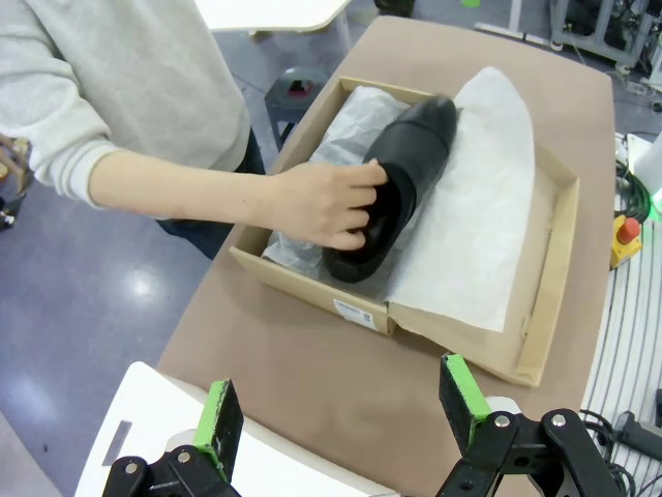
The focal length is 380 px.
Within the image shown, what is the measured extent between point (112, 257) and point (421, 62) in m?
1.91

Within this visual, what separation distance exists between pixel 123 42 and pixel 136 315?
158.9cm

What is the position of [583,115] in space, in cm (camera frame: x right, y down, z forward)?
(50.5, -27.8, 59.6)

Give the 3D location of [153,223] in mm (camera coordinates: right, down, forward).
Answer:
(-986, -175, 1924)

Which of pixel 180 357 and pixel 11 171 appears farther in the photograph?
pixel 11 171

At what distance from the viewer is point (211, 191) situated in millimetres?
380

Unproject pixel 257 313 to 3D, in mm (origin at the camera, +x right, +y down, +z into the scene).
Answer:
(-111, 87, 548)

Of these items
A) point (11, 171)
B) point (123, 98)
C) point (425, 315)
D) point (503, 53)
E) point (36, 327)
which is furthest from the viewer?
point (11, 171)

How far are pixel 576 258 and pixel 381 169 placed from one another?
14.14 inches

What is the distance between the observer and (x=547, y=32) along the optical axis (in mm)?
1957

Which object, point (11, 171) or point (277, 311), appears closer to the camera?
point (277, 311)

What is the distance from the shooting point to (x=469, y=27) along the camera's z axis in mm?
2064

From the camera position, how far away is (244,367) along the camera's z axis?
1.697ft

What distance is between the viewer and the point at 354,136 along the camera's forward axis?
499 millimetres

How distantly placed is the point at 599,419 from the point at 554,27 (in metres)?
2.35

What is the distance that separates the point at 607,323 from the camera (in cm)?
54.7

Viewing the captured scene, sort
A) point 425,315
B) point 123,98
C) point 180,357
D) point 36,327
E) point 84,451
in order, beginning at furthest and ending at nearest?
point 36,327 → point 84,451 → point 180,357 → point 123,98 → point 425,315

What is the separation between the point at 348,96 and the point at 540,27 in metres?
2.39

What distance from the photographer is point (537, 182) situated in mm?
546

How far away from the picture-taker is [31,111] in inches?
13.64

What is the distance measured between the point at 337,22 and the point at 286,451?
1196mm

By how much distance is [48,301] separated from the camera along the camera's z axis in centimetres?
187.0

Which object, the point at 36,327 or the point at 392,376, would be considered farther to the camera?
the point at 36,327
